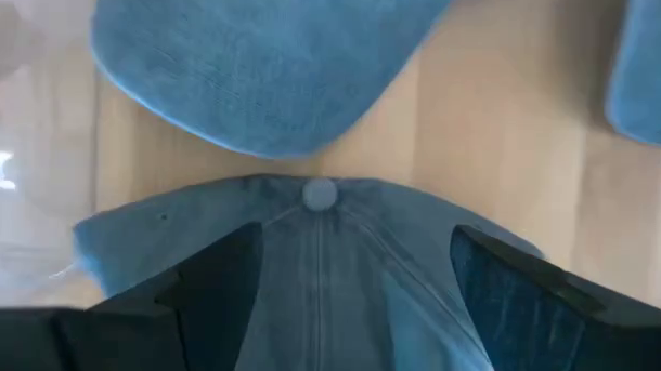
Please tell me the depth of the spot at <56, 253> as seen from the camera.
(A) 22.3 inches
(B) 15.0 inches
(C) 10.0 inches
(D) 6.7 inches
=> (D)
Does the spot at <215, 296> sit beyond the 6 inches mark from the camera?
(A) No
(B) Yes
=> (A)
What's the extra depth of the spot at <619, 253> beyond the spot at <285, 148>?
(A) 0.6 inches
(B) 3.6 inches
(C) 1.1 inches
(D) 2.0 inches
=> (C)
